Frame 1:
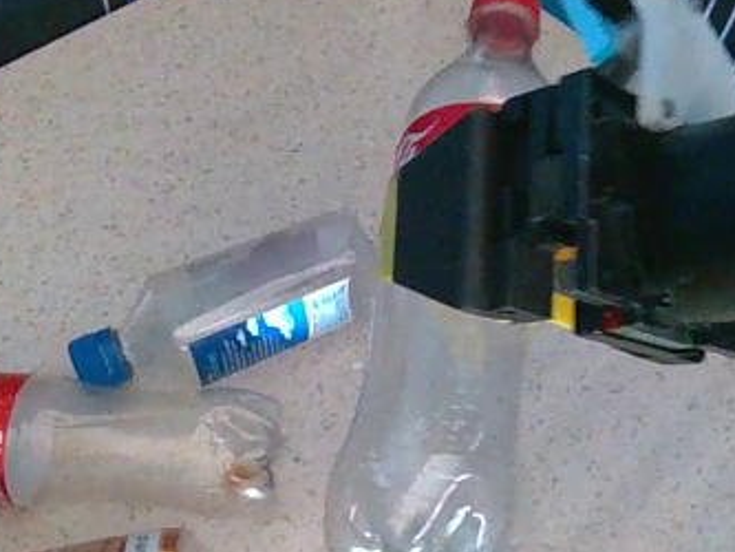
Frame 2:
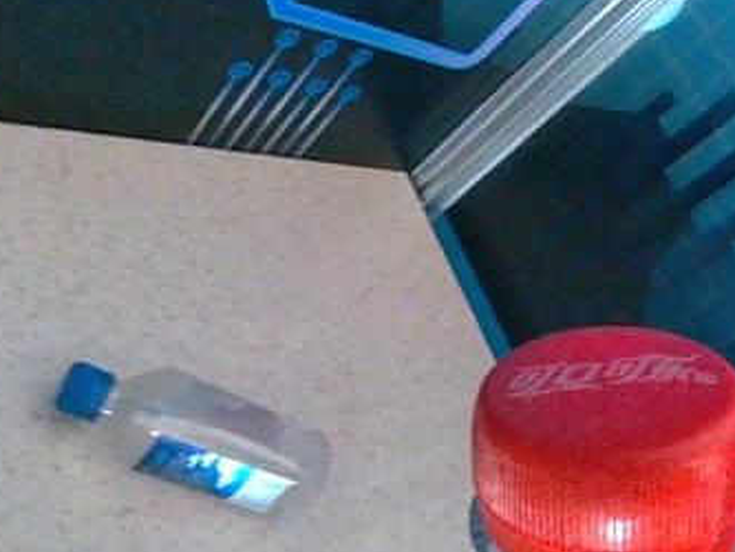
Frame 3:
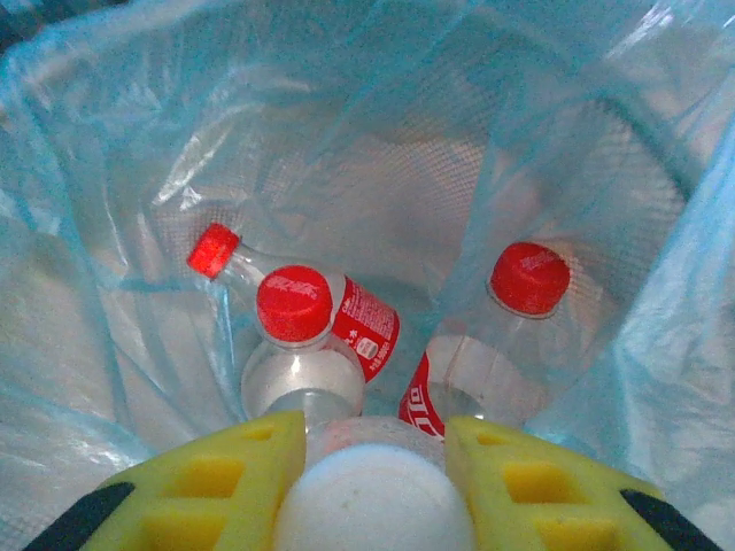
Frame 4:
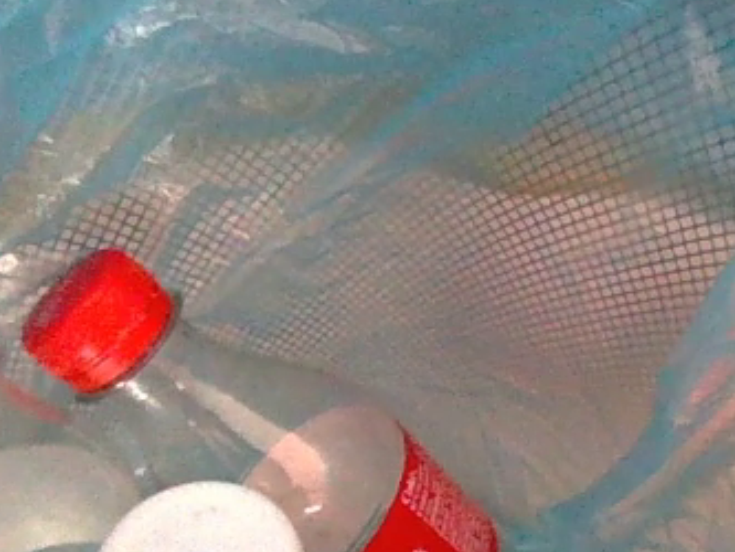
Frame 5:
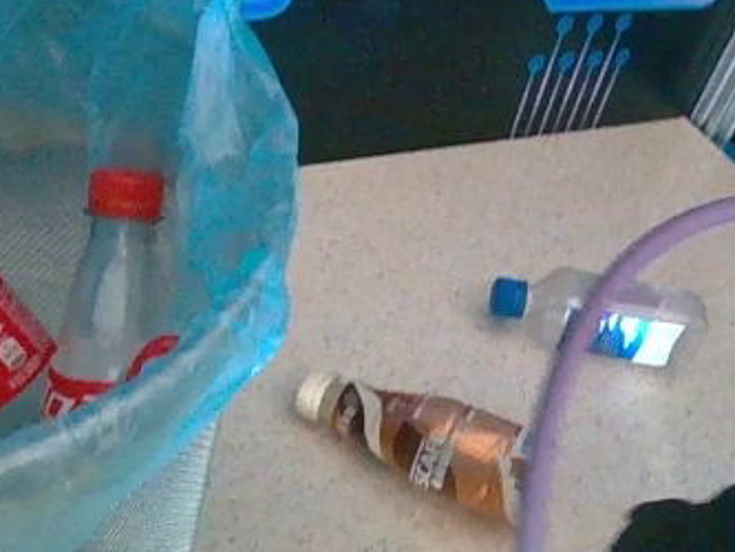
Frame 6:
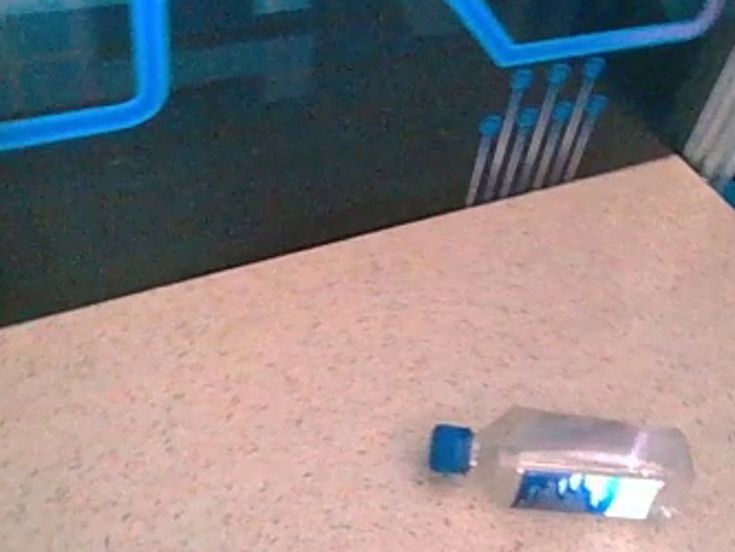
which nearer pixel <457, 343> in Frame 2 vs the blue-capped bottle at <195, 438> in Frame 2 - the blue-capped bottle at <195, 438> in Frame 2
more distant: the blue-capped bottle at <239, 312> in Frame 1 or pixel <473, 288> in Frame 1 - the blue-capped bottle at <239, 312> in Frame 1
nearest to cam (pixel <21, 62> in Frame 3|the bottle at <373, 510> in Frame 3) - the bottle at <373, 510> in Frame 3
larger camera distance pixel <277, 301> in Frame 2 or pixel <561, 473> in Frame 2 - pixel <277, 301> in Frame 2
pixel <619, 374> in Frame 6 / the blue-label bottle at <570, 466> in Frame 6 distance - 0.151 m
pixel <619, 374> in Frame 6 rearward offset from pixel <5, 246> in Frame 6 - 0.086 m
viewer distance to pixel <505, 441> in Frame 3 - 0.076 m
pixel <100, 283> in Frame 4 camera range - 0.188 m
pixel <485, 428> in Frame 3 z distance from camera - 0.081 m
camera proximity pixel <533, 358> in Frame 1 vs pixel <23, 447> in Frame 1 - pixel <23, 447> in Frame 1
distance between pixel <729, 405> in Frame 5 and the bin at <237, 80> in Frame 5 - 0.506 m
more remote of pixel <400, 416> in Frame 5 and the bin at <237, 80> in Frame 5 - pixel <400, 416> in Frame 5
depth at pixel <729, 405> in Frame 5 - 0.652 m
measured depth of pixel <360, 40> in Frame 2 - 0.675 m
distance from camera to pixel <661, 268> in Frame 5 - 0.764 m
